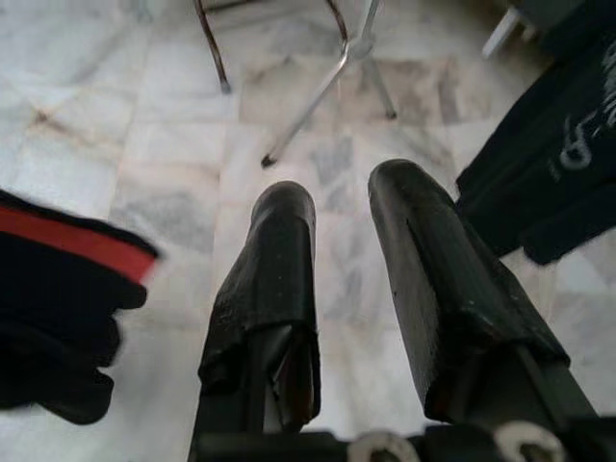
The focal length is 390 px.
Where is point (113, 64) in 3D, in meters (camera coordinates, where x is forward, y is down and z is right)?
(1.108, -0.453, -0.553)

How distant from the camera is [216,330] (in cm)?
8.0

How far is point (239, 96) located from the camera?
44.25 inches

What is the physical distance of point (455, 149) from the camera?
116.3 cm

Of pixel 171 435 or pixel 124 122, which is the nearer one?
pixel 171 435

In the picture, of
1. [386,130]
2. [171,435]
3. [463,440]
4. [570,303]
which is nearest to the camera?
[463,440]

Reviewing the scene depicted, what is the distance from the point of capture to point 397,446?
0.058m

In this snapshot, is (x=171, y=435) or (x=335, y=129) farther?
(x=335, y=129)

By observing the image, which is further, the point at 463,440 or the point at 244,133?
the point at 244,133

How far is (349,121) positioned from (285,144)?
26.0cm

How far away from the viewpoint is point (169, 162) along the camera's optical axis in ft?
3.213

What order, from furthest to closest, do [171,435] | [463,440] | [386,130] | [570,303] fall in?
1. [386,130]
2. [570,303]
3. [171,435]
4. [463,440]

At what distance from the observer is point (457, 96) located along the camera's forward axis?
128.6cm

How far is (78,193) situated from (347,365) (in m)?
0.722

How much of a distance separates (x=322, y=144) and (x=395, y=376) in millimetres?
623

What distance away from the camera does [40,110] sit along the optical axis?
39.19 inches

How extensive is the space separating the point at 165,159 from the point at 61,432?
24.26 inches

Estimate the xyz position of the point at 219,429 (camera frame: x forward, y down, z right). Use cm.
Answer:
(6.9, 3.7, -1.5)

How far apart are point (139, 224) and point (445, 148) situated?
2.859 feet

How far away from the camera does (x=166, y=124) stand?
3.398 ft

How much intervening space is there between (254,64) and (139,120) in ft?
1.304

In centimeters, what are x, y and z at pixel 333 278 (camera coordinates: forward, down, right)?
(90.1, 12.7, 6.3)

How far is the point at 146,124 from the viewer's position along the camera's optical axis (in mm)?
1025
